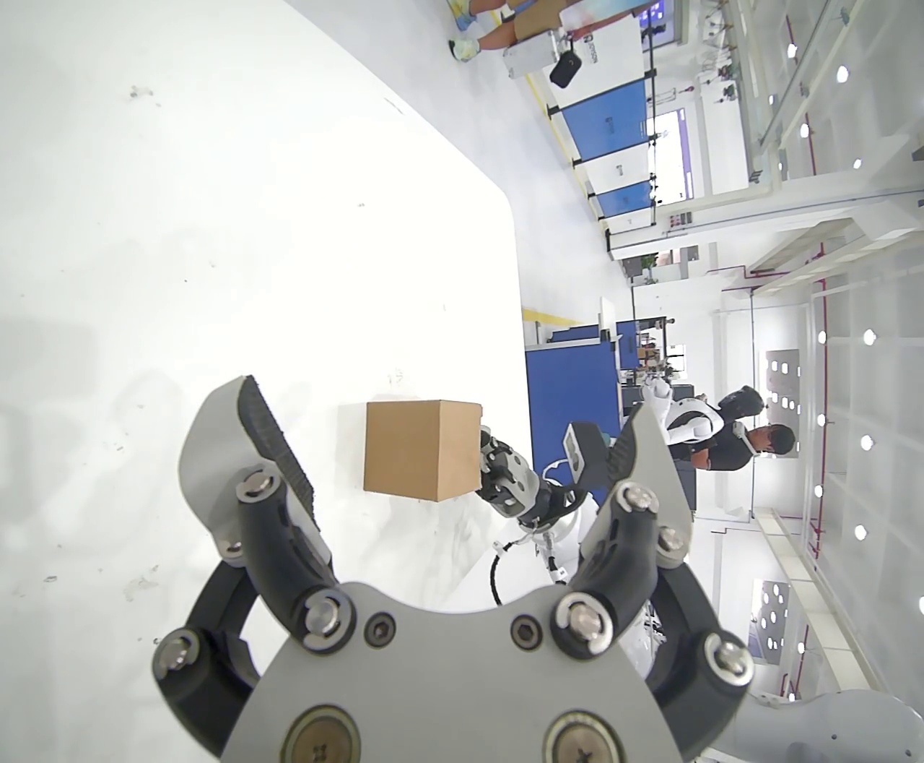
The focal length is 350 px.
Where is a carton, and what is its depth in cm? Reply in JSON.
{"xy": [422, 449], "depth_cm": 28.4}
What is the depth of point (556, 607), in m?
0.061
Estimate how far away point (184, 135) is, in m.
0.191
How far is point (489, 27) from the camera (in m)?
2.495
